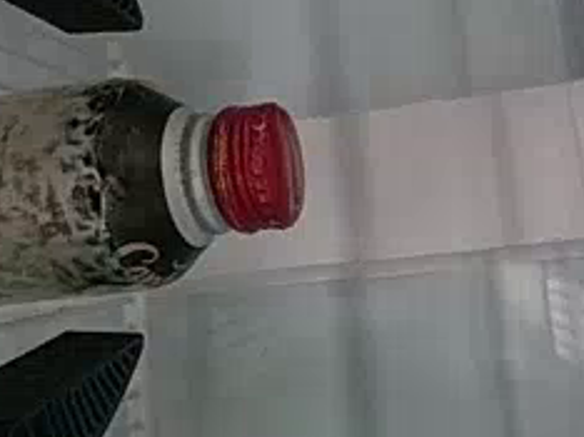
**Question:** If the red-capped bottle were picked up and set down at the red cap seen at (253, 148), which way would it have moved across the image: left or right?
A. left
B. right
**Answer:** B.

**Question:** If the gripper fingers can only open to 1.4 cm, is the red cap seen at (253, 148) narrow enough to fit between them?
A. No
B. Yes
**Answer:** A.

